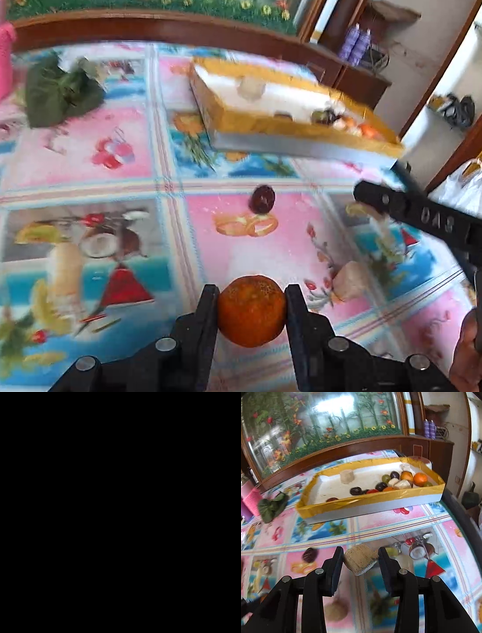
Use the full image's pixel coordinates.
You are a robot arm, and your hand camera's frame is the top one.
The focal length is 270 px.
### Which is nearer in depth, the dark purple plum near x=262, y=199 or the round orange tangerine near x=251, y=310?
round orange tangerine

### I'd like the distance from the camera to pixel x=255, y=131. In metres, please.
0.258

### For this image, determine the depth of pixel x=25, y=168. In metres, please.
0.184

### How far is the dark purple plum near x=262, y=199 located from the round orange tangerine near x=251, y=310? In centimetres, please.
12.4

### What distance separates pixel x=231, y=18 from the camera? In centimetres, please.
108.2

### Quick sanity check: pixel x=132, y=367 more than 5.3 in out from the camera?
no

